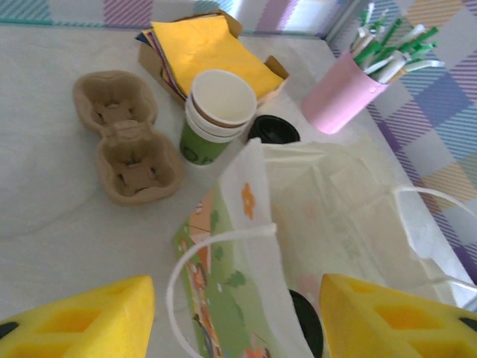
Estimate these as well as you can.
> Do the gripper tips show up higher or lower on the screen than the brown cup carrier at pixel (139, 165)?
lower
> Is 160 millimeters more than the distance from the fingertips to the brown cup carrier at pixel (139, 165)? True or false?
false
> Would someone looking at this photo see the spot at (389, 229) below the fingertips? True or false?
false
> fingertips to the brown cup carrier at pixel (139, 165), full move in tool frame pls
139 millimeters left, 97 millimeters down and 327 millimeters forward
